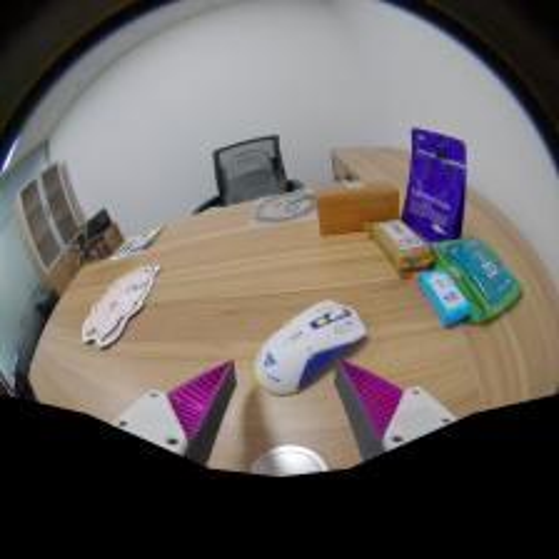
The white mouse: how wide? Answer in metres. Format: JSON Answer: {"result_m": 0.052}
